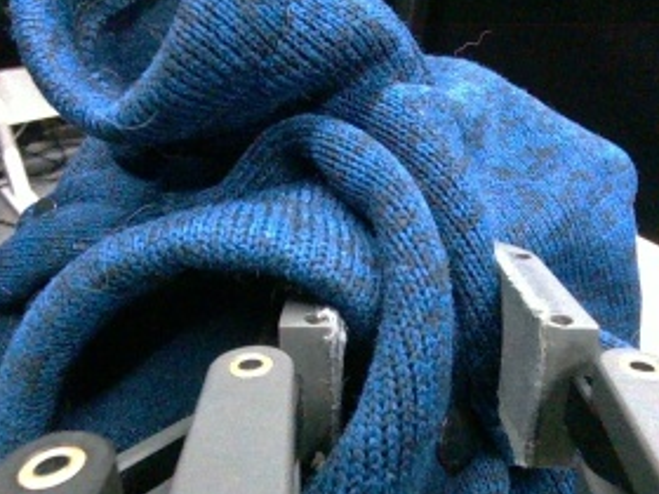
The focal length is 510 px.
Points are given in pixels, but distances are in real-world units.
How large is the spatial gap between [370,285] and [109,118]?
5.2cm

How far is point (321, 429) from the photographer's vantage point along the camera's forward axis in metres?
0.08

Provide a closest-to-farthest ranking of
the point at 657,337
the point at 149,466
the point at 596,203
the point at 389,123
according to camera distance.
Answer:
the point at 149,466 < the point at 389,123 < the point at 596,203 < the point at 657,337

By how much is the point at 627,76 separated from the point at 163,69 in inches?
41.12

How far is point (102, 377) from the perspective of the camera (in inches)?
3.81

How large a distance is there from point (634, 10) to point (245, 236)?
104.9 cm

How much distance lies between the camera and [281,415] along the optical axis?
62 millimetres

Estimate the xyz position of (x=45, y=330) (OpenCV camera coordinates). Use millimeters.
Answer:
(-45, 13, 84)

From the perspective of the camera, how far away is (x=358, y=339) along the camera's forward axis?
83mm

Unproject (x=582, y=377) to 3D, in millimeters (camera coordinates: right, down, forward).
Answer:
(38, 20, 74)

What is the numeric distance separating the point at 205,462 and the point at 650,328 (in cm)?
53.4

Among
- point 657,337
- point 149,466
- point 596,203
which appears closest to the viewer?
point 149,466

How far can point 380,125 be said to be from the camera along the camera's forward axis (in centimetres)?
8.9

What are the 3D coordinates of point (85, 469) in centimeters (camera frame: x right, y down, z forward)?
(-2.6, 2.4, 5.7)

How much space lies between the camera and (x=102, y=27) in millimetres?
103

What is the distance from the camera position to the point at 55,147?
1852 mm

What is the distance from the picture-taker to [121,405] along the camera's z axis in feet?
0.31

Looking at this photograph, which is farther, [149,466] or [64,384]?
[64,384]

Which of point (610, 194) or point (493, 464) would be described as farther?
point (610, 194)

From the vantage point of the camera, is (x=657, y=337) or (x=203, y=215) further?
(x=657, y=337)

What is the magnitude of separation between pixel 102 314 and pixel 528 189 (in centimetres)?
9.8

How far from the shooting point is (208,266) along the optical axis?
82 mm

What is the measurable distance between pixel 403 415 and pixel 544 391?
0.075 feet
